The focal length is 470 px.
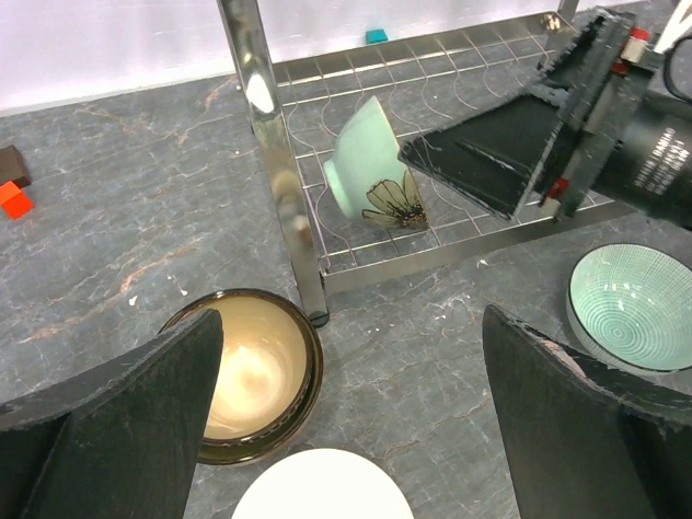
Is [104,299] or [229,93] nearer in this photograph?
[104,299]

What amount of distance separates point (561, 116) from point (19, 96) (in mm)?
674

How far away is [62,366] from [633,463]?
1.484ft

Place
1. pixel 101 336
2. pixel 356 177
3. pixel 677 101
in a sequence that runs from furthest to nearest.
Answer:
pixel 101 336, pixel 356 177, pixel 677 101

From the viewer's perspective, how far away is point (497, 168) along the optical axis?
0.794ft

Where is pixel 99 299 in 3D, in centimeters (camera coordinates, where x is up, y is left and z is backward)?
(-3.8, 23.1, -44.7)

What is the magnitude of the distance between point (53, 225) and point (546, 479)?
0.538 meters

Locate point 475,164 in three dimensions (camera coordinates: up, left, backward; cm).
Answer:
(5.0, -6.9, -24.9)

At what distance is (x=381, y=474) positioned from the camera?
11.86 inches

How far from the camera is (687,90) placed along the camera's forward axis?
0.581 meters

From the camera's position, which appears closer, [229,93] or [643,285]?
[643,285]

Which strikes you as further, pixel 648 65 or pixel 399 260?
pixel 399 260

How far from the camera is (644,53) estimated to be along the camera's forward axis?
200 millimetres

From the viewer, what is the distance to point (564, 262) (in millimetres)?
448

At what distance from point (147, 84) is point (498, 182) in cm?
54.4

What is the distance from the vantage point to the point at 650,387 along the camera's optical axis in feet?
0.275

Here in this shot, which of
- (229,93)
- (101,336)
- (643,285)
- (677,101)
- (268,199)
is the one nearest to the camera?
(677,101)

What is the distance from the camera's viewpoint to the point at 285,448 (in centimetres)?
36.7

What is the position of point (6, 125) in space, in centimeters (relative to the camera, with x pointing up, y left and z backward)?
(16.6, 42.2, -59.2)

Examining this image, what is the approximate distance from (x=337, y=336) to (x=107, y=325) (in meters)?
0.210

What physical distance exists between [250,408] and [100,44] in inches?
19.88

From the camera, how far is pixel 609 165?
0.230 m

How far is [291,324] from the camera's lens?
34.8 centimetres
